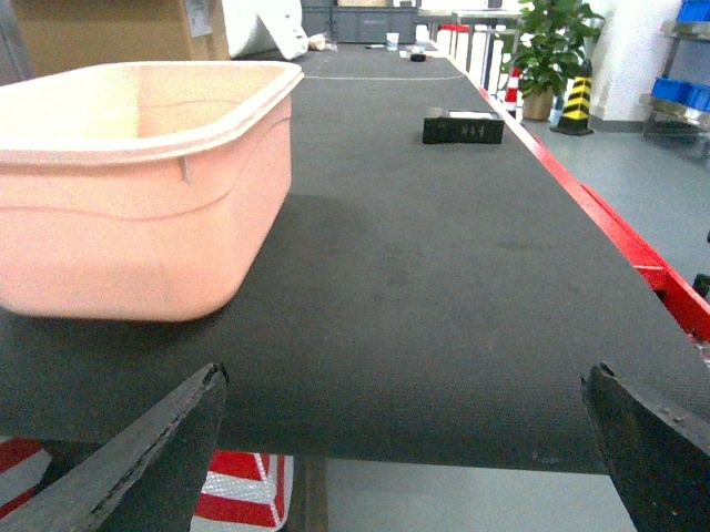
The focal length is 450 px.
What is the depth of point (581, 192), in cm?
59.4
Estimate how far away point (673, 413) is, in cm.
7.9
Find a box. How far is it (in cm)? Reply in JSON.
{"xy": [133, 188], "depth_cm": 25.2}
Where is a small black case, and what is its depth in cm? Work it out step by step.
Position in the image: (463, 128)
Edges: (423, 125), (504, 126)
Size in the image = √((504 - 423)² + (126 - 125)²) = 81 px
Physical size ≈ 14.3 cm
Depth = focal length × physical size / size in the image = 450 × 14.3 / 81 = 79.4 cm
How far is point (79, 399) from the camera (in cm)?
29.8
